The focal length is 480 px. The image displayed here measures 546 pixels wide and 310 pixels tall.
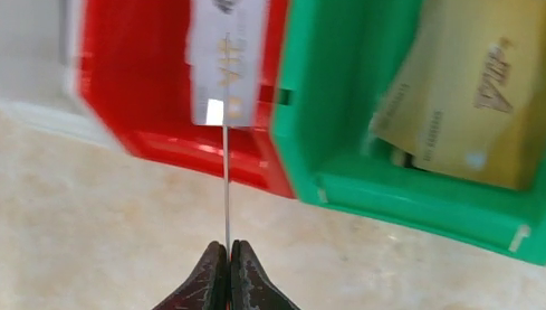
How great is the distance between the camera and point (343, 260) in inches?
11.25

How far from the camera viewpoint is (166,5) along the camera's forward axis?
296 millimetres

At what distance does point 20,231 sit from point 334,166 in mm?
319

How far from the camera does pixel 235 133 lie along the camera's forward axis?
28.0 cm

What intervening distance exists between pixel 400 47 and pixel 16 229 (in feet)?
1.196

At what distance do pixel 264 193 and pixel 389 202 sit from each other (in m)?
0.098

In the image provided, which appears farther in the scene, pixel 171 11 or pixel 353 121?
pixel 171 11

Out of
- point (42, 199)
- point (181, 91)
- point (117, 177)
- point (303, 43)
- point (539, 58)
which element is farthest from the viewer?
point (42, 199)

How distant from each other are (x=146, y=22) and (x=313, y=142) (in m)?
0.131

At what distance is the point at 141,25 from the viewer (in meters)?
0.281

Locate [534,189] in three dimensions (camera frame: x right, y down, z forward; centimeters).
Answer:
(11.8, 1.6, 22.4)

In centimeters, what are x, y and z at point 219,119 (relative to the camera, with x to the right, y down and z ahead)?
(-3.2, -2.1, 28.4)

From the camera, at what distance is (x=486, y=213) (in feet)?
0.691

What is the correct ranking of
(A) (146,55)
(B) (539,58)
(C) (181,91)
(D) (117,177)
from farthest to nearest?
(D) (117,177) → (C) (181,91) → (A) (146,55) → (B) (539,58)

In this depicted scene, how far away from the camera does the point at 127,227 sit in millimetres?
360

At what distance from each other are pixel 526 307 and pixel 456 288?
0.110ft

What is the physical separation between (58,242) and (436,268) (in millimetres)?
304

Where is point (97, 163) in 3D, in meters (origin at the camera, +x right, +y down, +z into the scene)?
(-0.137, 0.007, 0.369)

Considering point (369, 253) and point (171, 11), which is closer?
point (369, 253)

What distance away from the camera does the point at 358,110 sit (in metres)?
0.268

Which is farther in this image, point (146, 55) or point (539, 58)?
point (146, 55)

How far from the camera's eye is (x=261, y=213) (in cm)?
30.7

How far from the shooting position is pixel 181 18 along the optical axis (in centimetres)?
30.8
